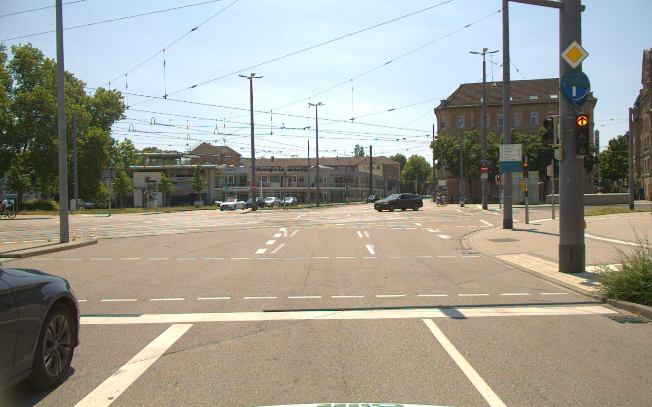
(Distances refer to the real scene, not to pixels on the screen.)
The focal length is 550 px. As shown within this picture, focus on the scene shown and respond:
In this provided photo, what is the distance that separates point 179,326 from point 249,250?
9.93m

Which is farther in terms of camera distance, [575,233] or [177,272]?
[575,233]

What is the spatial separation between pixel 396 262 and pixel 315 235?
9.08 meters

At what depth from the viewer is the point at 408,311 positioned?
296 inches

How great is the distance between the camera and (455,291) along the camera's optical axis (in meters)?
9.28

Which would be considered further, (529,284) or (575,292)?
(529,284)

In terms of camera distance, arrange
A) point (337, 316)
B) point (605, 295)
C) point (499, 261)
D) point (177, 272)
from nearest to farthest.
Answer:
point (337, 316) → point (605, 295) → point (177, 272) → point (499, 261)

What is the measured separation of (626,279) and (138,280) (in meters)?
8.33

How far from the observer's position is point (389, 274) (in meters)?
11.2

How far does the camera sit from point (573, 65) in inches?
446

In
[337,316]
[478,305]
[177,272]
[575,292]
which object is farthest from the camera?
[177,272]

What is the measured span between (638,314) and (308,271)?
6301mm

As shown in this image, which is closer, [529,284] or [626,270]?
[626,270]

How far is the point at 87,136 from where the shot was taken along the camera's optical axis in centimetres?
6996

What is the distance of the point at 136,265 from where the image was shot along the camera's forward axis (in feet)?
41.8

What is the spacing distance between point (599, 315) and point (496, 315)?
1.40 meters

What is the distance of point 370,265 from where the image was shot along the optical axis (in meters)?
12.9

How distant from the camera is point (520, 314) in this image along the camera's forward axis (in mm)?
7395

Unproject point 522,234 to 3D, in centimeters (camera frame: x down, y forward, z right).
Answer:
(126, 2114, 736)

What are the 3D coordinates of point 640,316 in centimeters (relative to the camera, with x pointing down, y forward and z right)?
(148, 735, 414)

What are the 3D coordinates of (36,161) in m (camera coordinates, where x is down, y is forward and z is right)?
(-5.22, 78.44, -42.16)

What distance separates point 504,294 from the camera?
8.96 metres

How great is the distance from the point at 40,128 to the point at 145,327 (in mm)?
78242
